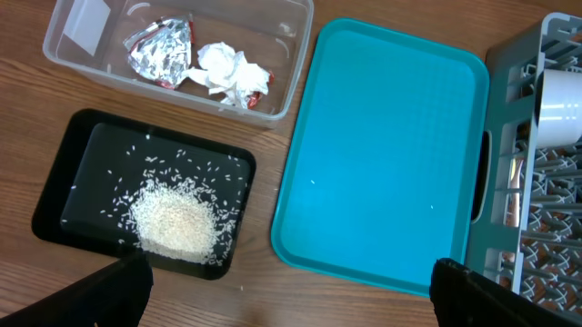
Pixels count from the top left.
Horizontally speaking, is the teal tray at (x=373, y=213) right of the tool tip?
Yes
What is the lateral distance, with direction, from the gripper tips to the foil wrapper at (x=158, y=45)? Use meters.
Looks like 0.200 m left.
How far is the foil wrapper at (x=158, y=45) beyond where the jaws currently end, along the gripper axis? Use meters.
0.400 m.
Quick check: fingertips to the teal tray, along the approach axis, how far? Use meters.
0.316 m more.
Would the jaws have to travel up or down in the wrist-cam image to be aimed directly at the foil wrapper at (x=158, y=45)?
That's a move up.
